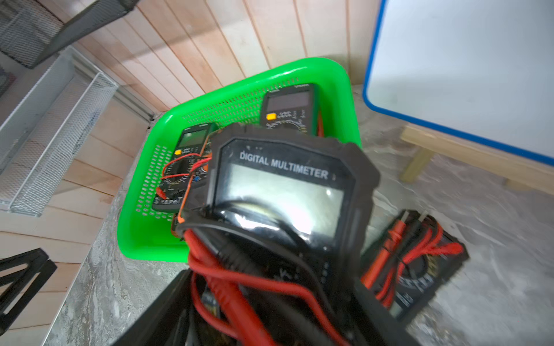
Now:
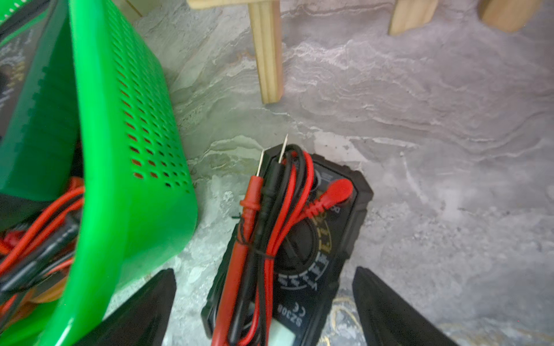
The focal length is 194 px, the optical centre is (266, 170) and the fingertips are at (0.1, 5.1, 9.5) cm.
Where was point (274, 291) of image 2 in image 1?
[397, 280]
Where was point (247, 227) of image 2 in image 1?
[393, 244]
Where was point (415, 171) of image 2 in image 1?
[498, 259]
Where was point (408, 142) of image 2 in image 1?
[498, 241]
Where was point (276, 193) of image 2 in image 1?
[416, 236]
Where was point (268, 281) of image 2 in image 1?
[399, 274]
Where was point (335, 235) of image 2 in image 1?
[440, 270]
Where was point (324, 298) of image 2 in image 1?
[425, 297]
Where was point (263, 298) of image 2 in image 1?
[396, 280]
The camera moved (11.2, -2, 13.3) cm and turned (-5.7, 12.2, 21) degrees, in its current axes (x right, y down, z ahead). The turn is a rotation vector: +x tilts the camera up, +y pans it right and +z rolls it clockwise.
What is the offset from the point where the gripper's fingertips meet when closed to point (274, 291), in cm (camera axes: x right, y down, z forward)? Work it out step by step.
Match in image 1: (397, 280)
Lens distortion: small
Without the rotation = (397, 280) rotated by (5.7, -12.2, -21) degrees = (363, 207)
Disparity in x = 363 − 274 = 89 px
Pixels from centre = 363 − 266 = 97 px
Depth = (focal length × move right − pixels from centre × move ahead) ÷ disparity = (194 × 11.2 − 97 × 13.3) ÷ 89 = (2172.8 − 1290.1) ÷ 89 = 882.7 ÷ 89 = 9.9 cm
Right of the camera ≈ 0.4 cm
Down from the camera ≈ 5.8 cm
From the fingertips = (right, down, depth) − fingertips = (0.4, 5.8, 9.9) − (0.1, 5.1, 9.5) = (0.3, 0.7, 0.4) cm
Between the fingers? yes
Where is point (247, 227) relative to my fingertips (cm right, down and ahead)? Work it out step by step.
Match in image 1: (393, 244)
Lens distortion: small
Without the rotation = (393, 244) rotated by (5.7, -12.2, -21) degrees = (351, 180)
Disparity in x = 351 − 247 = 104 px
Pixels from centre = 351 − 266 = 85 px
Depth = (focal length × move right − pixels from centre × move ahead) ÷ disparity = (194 × 11.2 − 85 × 13.3) ÷ 104 = (2172.8 − 1130.5) ÷ 104 = 1042.3 ÷ 104 = 10.0 cm
Right of the camera ≈ -1.0 cm
Down from the camera ≈ 2.7 cm
From the fingertips = (right, down, depth) − fingertips = (-1.0, 2.7, 10.0) − (0.1, 5.1, 9.5) = (-1.1, -2.4, 0.5) cm
Between the fingers? no
